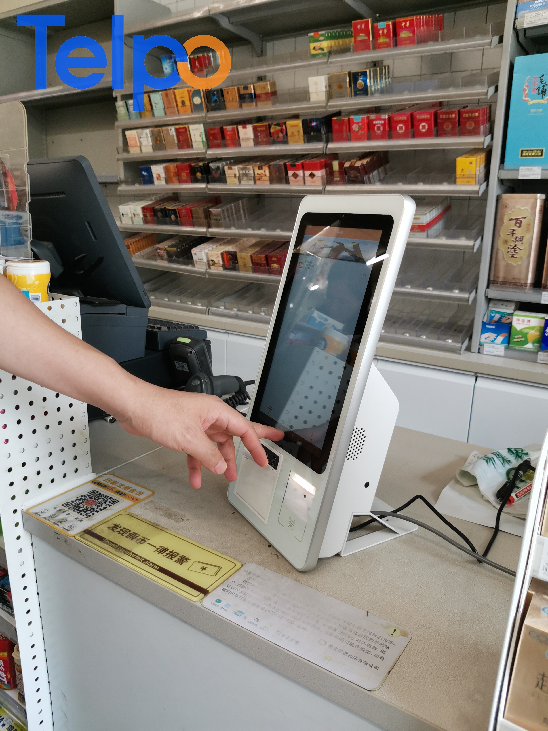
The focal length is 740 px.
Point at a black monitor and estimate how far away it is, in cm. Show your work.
Pixel: (87, 255)
Edges: (46, 159), (132, 357)
Span in the image = sqrt((132 - 46)^2 + (357 - 159)^2) = 216 px
Actual span: about 32.1 cm
Depth = focal length * actual span / span in the image = 740 * 32.1 / 216 = 110.0 cm
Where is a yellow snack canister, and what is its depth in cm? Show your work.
Pixel: (31, 278)
Edges: (7, 262), (49, 297)
Span in the image = sqrt((49 - 7)^2 + (297 - 262)^2) = 55 px
Actual span: about 6.3 cm
Depth = focal length * actual span / span in the image = 740 * 6.3 / 55 = 84.8 cm
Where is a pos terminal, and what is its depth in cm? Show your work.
Pixel: (327, 382)
Edges: (301, 569), (354, 195)
Span in the image = sqrt((354 - 301)^2 + (569 - 195)^2) = 378 px
Actual span: about 39.3 cm
Depth = focal length * actual span / span in the image = 740 * 39.3 / 378 = 76.9 cm
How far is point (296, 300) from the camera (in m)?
0.814
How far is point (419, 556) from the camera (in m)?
0.783
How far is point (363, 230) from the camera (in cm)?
74.4
